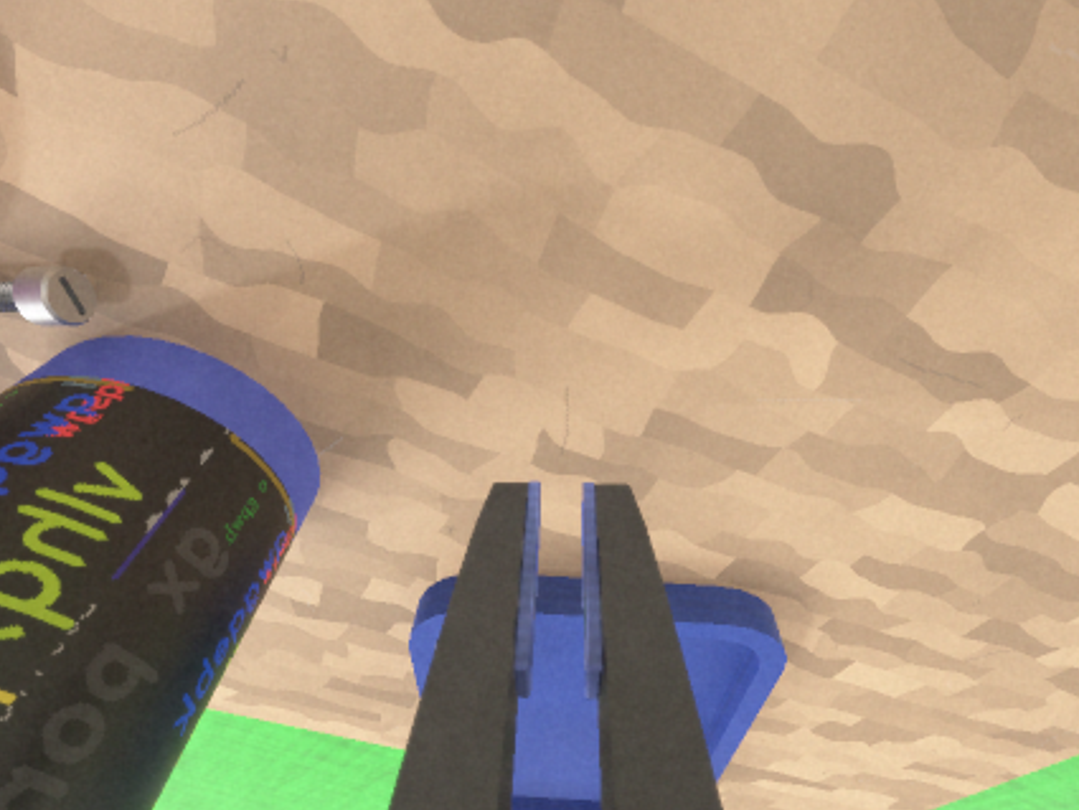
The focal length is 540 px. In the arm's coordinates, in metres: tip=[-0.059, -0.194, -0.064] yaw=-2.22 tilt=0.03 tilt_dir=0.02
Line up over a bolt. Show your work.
Bolt: at (31, 293)
Spot straight below the gripper: (565, 407)
Offset right in the picture ~ -0.097 m
Offset up in the picture ~ 0.032 m
Picture right, in the arm's axes = (cos(yaw), sin(yaw)) = (cos(-2.22), sin(-2.22)) = (-0.605, -0.797)
Picture up, in the arm's axes = (-sin(yaw), cos(yaw)) = (0.797, -0.605)
Move = offset right * picture right + offset up * picture up = -0.097 * (-0.605, -0.797) + 0.032 * (0.797, -0.605) = (0.084, 0.058) m
Goal = tip + move = (-0.059, -0.194) + (0.084, 0.058) = (0.025, -0.136) m
Distance to move = sqrt(0.084**2 + 0.058**2) = 0.102 m
Already lined up (within 0.02 m)? 0.102 >= 0.02, so no
